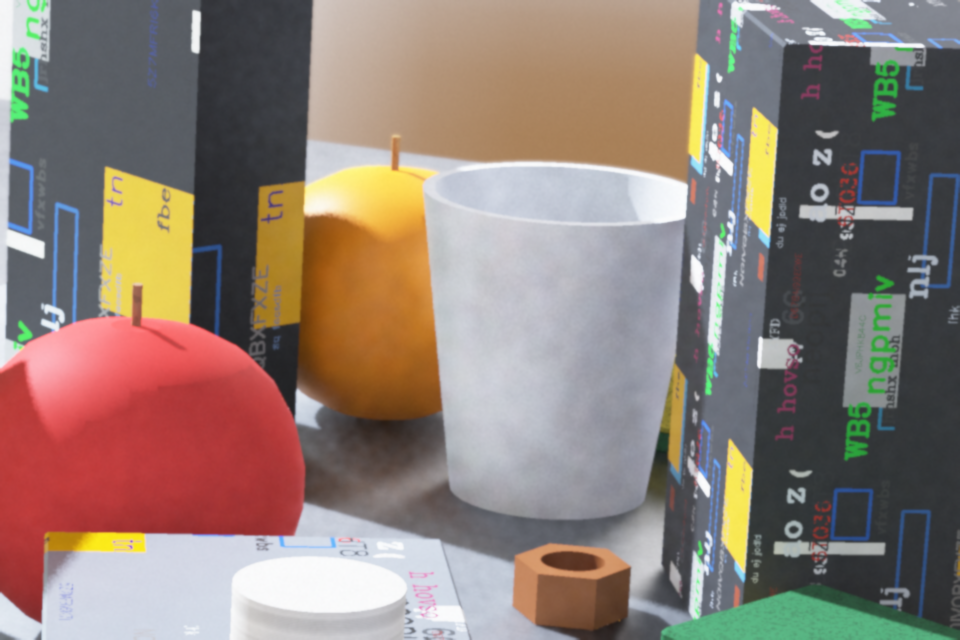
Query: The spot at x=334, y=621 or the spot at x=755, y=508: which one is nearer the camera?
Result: spot at x=334, y=621
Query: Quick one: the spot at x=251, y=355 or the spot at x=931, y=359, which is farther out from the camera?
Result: spot at x=251, y=355
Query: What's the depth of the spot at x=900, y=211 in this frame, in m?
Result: 0.879
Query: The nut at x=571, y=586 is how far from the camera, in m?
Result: 0.941
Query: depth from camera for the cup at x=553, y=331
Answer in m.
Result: 1.012
